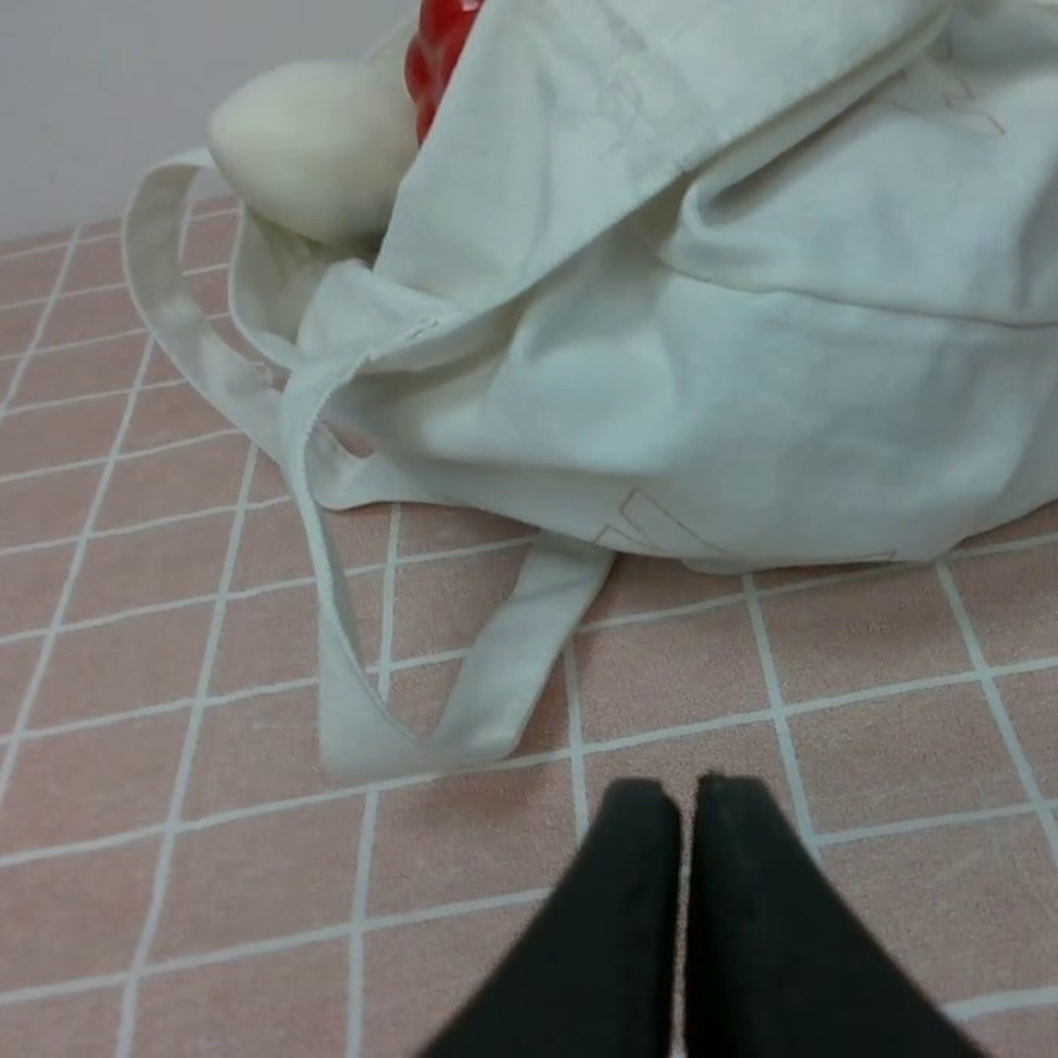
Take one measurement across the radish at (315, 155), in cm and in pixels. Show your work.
True size ≈ 4.2 cm
Opposite edges: (300, 62), (329, 242)
Apparent size = √((329 − 300)² + (242 − 62)²) = 182 px
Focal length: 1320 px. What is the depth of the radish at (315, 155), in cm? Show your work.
Distance from the camera = focal length × true size ÷ apparent size = 1320 × 4.2 ÷ 182 = 30.5 cm
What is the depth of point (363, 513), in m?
0.37
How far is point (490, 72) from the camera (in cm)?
26.1
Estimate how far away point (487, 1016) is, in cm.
7.8
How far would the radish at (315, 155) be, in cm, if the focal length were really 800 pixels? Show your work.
Distance from the camera = focal length × true size ÷ apparent size = 800 × 4.2 ÷ 182 = 18.5 cm
